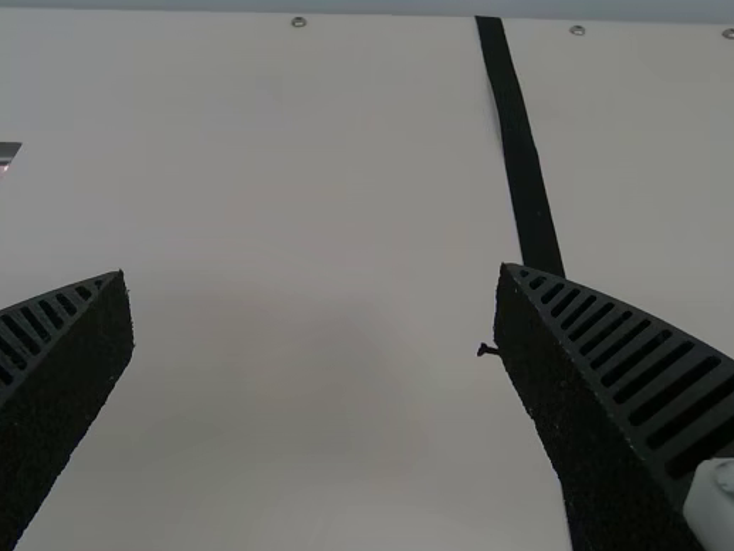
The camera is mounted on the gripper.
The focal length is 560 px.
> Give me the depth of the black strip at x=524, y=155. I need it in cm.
Around 40.8cm
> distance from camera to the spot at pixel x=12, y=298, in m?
Around 0.322m
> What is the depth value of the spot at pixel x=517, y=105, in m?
Around 0.445m
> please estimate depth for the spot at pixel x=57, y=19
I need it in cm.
Around 51.7cm
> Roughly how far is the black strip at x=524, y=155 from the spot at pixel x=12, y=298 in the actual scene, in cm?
Around 35.1cm
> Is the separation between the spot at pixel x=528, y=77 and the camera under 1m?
Yes
